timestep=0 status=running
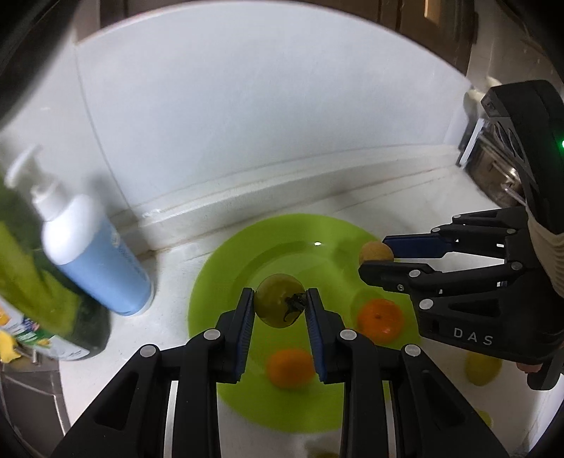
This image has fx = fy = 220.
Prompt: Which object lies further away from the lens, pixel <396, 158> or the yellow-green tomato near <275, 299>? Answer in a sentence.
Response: In this photo, of pixel <396, 158> and the yellow-green tomato near <275, 299>, the more distant one is pixel <396, 158>.

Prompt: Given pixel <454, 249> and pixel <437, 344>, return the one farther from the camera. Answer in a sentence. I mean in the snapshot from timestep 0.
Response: In terms of distance to the camera, between pixel <454, 249> and pixel <437, 344> the larger belongs to pixel <437, 344>.

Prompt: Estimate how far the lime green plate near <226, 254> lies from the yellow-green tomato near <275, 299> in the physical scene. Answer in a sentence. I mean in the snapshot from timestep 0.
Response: As the crow flies, the yellow-green tomato near <275, 299> to the lime green plate near <226, 254> is 0.117 m.

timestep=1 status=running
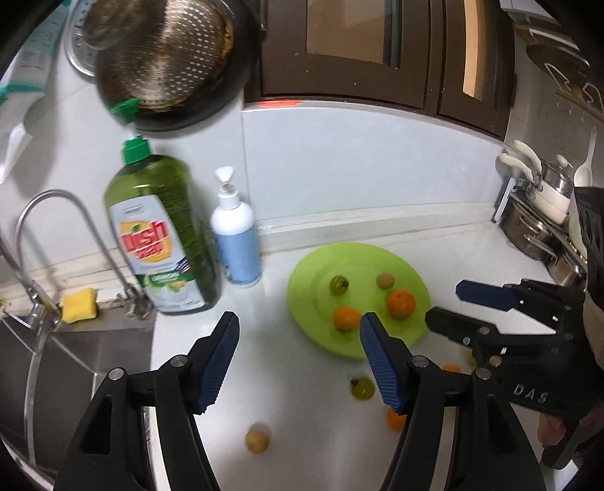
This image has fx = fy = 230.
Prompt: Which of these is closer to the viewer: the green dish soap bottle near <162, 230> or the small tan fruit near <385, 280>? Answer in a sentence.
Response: Depth-wise, of the green dish soap bottle near <162, 230> and the small tan fruit near <385, 280>, the nearer is the green dish soap bottle.

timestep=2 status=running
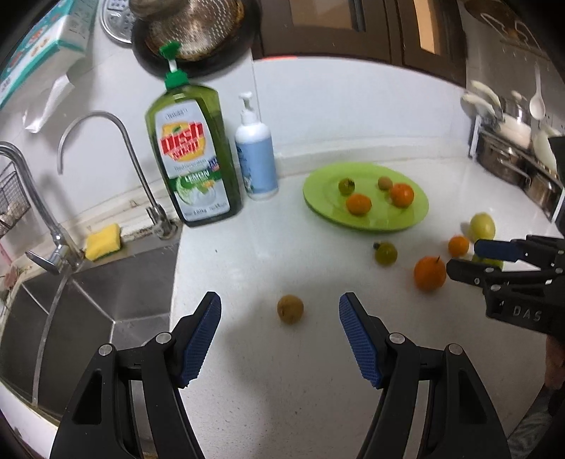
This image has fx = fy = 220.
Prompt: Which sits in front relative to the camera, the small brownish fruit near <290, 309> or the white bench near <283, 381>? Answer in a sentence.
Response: Between the small brownish fruit near <290, 309> and the white bench near <283, 381>, the lens is nearest to the white bench.

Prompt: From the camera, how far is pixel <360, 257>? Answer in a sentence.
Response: The depth of pixel <360, 257> is 0.259 m.

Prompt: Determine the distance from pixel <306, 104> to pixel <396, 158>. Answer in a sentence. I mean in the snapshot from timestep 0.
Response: Measured point to point, pixel <306, 104> and pixel <396, 158> are 0.204 m apart.

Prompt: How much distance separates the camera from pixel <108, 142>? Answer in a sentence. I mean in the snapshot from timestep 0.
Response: Pixel <108, 142> sits 0.133 m from the camera.

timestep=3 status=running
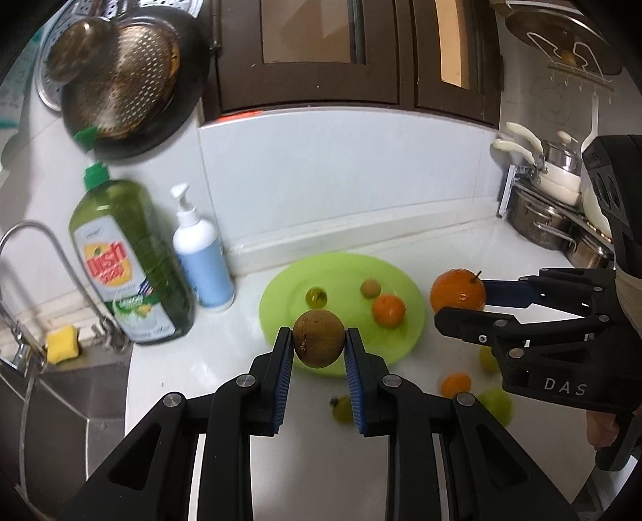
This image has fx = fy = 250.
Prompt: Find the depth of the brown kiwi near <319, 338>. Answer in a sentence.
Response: The estimated depth of the brown kiwi near <319, 338> from the camera is 0.106 m.

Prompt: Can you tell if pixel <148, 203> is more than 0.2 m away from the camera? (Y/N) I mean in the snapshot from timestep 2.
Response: Y

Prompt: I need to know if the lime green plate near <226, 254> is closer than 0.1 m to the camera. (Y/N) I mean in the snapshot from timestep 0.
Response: N

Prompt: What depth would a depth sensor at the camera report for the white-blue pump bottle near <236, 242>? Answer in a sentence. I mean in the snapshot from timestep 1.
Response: The z-distance from the camera to the white-blue pump bottle near <236, 242> is 0.291 m.

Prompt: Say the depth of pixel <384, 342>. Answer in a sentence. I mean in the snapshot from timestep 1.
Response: Relative to the camera, pixel <384, 342> sits at a depth of 0.088 m.

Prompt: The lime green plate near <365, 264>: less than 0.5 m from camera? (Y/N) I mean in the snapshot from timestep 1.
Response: Y

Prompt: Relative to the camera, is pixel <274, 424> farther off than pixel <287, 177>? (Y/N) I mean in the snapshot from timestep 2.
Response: N

